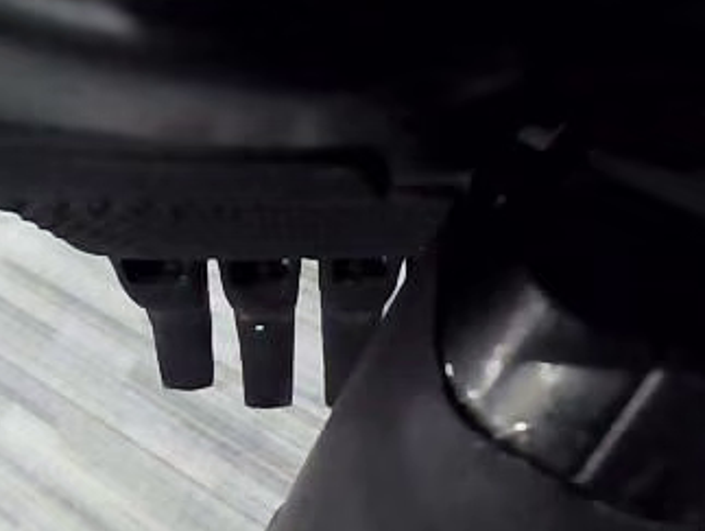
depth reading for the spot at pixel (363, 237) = 8 cm
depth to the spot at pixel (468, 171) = 6 cm
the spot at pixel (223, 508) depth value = 63 cm
